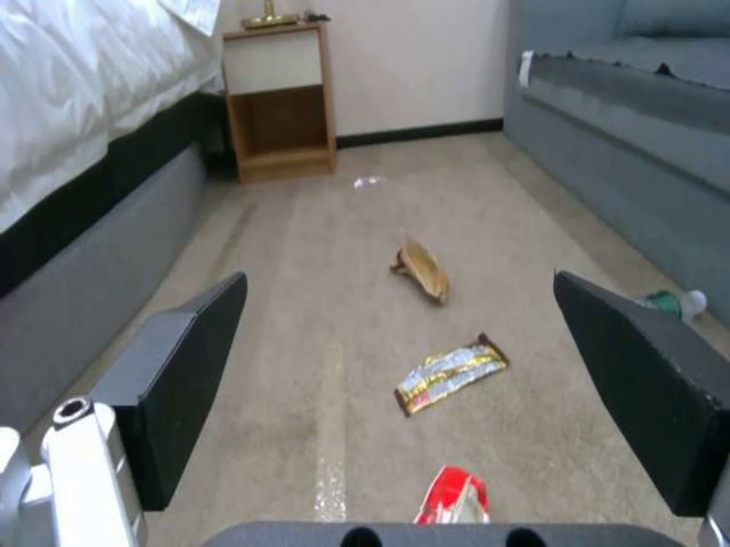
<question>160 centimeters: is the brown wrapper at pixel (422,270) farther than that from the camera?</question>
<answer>No</answer>
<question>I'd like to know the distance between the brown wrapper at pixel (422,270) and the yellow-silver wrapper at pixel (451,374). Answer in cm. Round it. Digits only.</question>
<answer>24</answer>
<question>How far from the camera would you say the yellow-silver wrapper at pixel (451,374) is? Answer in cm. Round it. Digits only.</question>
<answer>66</answer>
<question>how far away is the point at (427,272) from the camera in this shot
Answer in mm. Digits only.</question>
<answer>842</answer>
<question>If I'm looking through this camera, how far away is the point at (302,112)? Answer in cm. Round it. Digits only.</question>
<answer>175</answer>
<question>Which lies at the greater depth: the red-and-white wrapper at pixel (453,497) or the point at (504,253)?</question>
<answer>point at (504,253)</answer>
